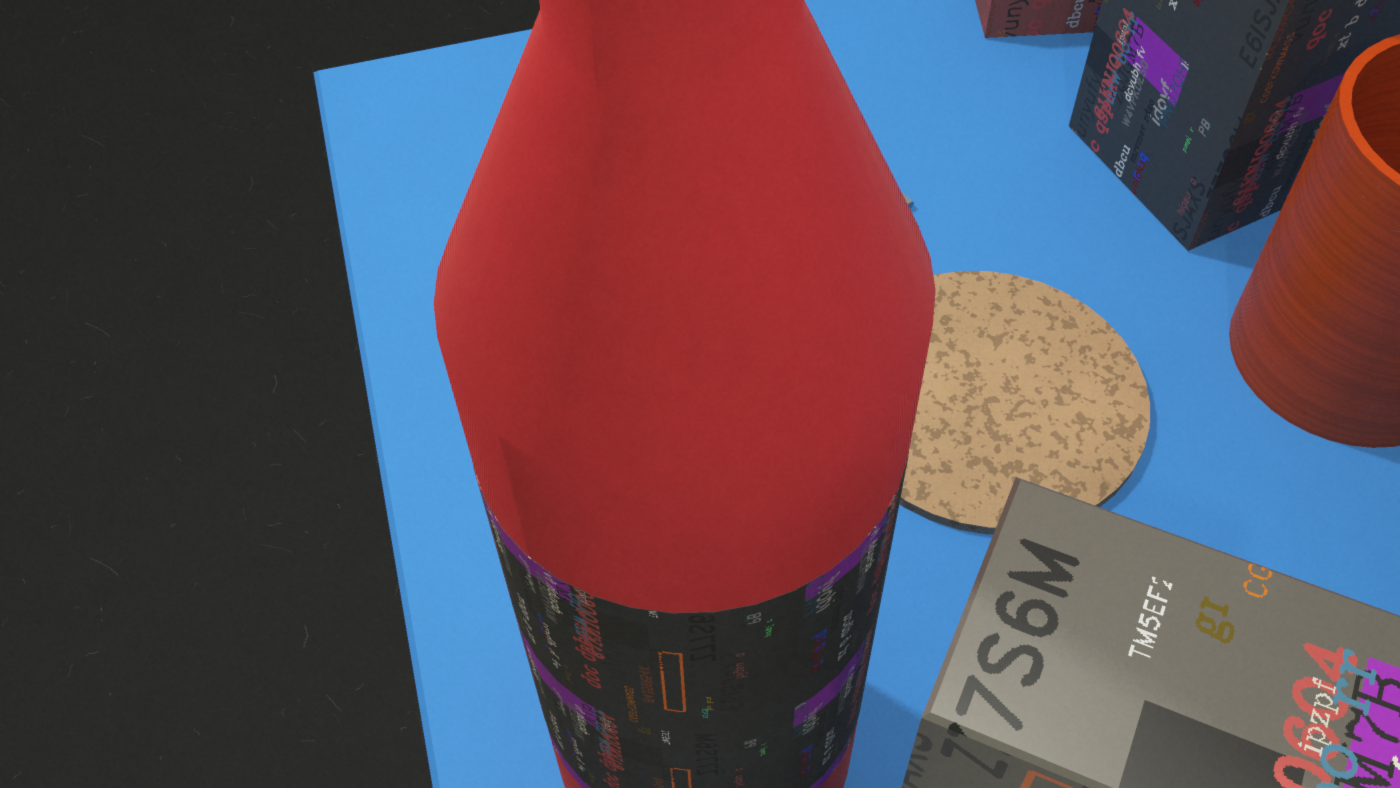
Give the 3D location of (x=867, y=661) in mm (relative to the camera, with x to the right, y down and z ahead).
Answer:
(35, 56, 291)

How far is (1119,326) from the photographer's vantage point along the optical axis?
439mm

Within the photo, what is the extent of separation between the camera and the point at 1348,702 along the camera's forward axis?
0.563 feet

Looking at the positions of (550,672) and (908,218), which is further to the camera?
(550,672)

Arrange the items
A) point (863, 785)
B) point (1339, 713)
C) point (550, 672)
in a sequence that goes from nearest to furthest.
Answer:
1. point (1339, 713)
2. point (550, 672)
3. point (863, 785)

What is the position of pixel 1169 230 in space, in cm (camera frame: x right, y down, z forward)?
(15.6, -5.4, 46.0)

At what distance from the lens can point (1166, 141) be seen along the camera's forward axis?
0.444 metres

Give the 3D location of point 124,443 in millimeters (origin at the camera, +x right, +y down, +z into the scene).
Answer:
(-569, 49, 1372)

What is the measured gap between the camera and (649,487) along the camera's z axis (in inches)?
7.44

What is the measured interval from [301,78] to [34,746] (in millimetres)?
843

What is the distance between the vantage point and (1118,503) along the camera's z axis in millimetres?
402

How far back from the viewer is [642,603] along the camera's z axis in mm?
217

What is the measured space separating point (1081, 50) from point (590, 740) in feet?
1.140

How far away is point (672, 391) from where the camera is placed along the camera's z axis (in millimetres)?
181

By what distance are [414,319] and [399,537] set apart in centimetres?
8.0

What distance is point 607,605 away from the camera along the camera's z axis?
221 mm

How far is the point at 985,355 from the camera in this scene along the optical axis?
16.87 inches

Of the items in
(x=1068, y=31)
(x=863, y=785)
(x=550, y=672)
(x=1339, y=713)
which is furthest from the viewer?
(x=1068, y=31)

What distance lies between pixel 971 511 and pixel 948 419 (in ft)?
0.105

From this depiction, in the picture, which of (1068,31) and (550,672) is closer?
(550,672)

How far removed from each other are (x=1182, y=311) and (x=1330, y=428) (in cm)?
5.9

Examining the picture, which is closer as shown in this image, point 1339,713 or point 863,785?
point 1339,713

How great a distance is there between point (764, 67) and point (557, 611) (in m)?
0.109
